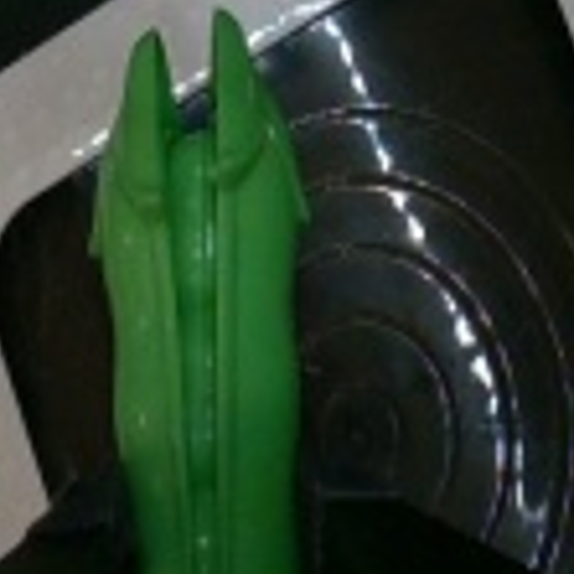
Report the depth value at the spot at pixel (297,12). No need to be exact.
Approximately 17 centimeters

How far do you reckon the spot at pixel (426,7) is from the spot at pixel (555,369)? No need to be exact.
Approximately 6 centimeters

So how far away from us is the spot at pixel (452,411) in this picture? No need to be exact.
Approximately 16 centimeters

